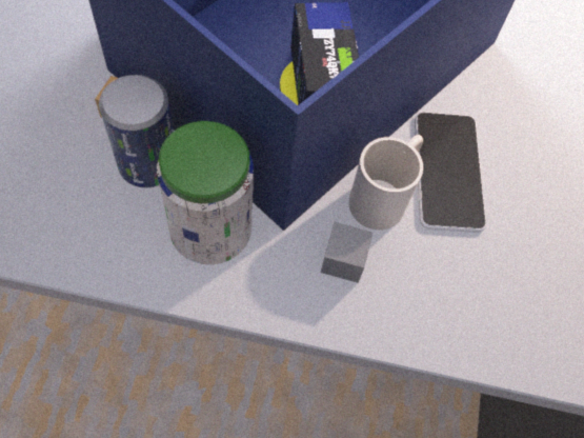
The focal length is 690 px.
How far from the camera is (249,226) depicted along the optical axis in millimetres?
715

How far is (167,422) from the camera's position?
149.2 centimetres

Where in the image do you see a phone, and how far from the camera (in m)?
(450, 173), 0.792 m

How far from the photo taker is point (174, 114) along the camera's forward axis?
767mm

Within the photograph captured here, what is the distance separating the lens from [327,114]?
0.608 metres

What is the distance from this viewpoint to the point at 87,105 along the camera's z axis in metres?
0.810

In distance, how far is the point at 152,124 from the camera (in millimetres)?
664

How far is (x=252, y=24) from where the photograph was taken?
2.884 ft

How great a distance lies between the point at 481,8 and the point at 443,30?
0.272ft

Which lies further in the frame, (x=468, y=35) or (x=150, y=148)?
(x=468, y=35)

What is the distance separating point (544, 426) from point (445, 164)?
0.594m

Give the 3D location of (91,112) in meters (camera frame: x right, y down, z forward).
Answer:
(-0.234, -0.125, 0.807)

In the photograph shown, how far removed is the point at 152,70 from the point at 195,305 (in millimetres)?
252

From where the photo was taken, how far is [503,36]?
904 mm

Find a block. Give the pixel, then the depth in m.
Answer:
(346,252), 0.701 m

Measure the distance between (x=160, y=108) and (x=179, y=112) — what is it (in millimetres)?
83

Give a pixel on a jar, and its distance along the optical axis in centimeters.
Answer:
(206, 191), 60.1 centimeters

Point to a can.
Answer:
(136, 126)

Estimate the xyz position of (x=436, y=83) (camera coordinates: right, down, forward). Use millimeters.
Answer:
(173, -163, 814)
